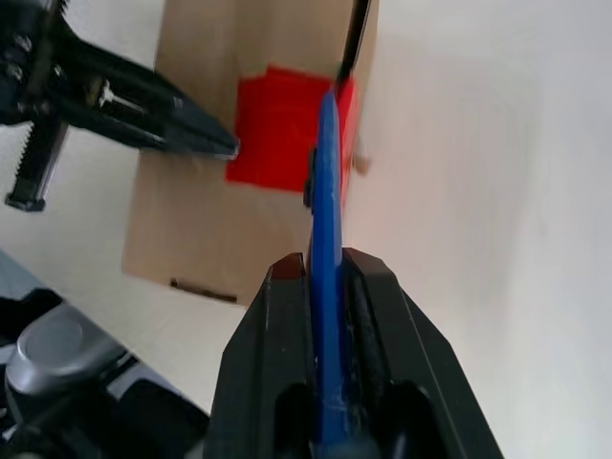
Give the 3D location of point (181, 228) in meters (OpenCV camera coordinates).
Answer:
(-0.048, 0.000, 0.154)

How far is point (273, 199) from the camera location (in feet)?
0.479

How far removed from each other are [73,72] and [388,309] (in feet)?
0.473

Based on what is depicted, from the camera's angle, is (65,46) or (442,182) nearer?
(65,46)

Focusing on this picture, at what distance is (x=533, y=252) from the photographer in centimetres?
18.0

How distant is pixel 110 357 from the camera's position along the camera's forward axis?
0.401m

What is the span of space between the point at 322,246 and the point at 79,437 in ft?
1.211

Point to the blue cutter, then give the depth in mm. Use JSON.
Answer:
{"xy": [326, 191], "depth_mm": 84}

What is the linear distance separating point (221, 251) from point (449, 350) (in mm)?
104

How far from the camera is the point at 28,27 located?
0.126m

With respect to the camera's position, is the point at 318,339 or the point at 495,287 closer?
the point at 318,339

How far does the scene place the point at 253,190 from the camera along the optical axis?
5.83 inches

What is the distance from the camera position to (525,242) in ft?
0.592

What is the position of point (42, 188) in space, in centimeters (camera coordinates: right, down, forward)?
(-10.7, -1.6, 15.6)

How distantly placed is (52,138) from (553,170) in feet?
0.732

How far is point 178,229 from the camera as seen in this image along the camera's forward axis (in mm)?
155

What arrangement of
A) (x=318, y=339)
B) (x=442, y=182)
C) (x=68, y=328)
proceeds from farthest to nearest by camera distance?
(x=68, y=328)
(x=442, y=182)
(x=318, y=339)

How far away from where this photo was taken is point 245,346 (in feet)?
0.205
